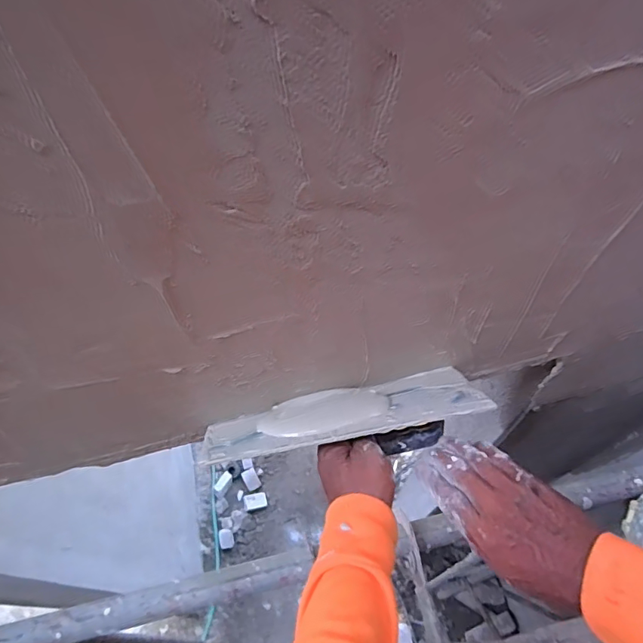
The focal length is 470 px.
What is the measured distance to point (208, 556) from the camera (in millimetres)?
2233

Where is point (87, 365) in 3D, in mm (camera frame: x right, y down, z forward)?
(-185, 35, 369)

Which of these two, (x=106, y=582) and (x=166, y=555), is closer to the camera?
(x=106, y=582)

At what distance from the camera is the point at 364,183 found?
28.9 cm

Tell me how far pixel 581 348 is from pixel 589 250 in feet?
0.755

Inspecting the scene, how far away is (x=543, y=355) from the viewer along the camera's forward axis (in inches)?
22.33

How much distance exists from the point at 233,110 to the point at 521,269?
0.286 meters

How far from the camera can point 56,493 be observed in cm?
111.1

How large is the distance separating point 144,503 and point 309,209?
1587 millimetres

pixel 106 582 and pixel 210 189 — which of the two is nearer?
pixel 210 189

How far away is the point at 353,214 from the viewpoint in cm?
30.8

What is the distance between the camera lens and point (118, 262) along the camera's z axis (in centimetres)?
29.0

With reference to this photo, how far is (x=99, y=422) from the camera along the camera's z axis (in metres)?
0.450

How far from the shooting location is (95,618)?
24.08 inches

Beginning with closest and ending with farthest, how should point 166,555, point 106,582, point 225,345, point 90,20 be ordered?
point 90,20, point 225,345, point 106,582, point 166,555

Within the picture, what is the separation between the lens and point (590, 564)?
0.361 meters

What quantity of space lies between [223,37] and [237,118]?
1.52 inches

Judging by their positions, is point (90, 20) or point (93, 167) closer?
point (90, 20)

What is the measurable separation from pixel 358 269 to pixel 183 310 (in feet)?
0.441

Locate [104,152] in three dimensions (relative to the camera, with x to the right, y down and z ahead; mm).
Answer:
(-107, -84, 231)

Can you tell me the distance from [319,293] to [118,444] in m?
0.288

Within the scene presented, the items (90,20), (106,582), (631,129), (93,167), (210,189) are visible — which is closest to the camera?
(90,20)

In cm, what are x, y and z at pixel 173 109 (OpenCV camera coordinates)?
(-7.1, -10.1, 22.3)
